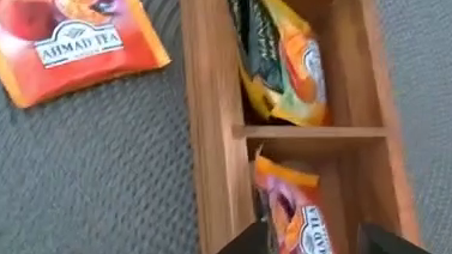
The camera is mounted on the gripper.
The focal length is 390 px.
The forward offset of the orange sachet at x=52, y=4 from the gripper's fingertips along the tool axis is 7.6 cm.
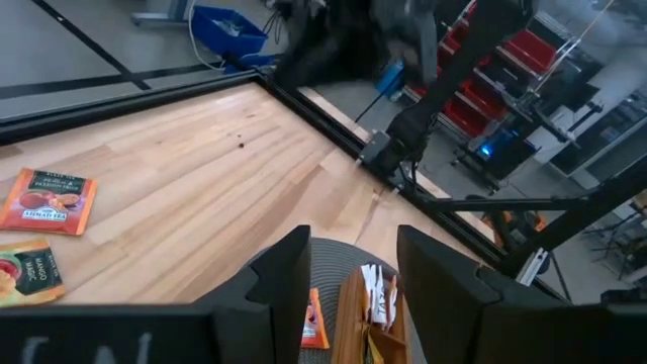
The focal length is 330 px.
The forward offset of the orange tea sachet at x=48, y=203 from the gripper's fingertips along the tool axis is 19.9 cm.
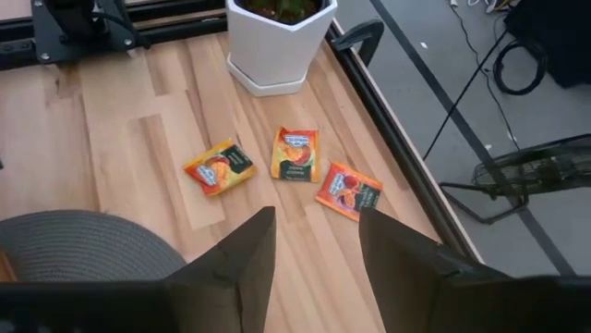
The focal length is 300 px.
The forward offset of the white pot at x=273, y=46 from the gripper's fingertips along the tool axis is 29.2 cm.
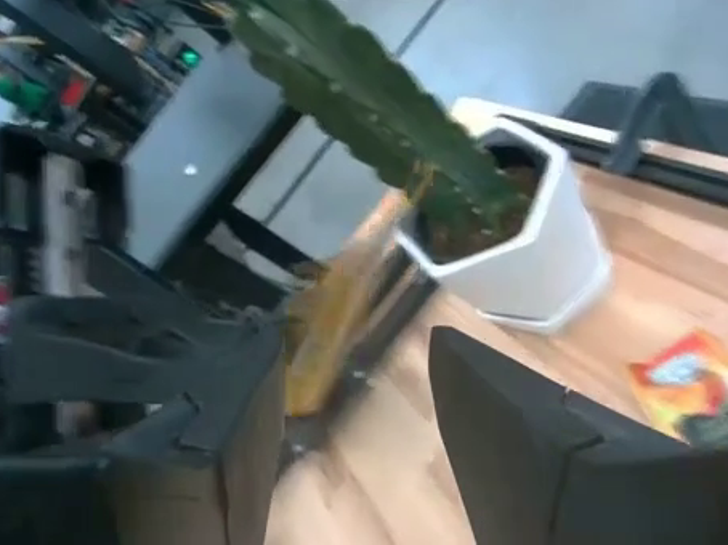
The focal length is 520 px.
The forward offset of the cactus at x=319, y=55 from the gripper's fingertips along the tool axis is 22.7 cm.
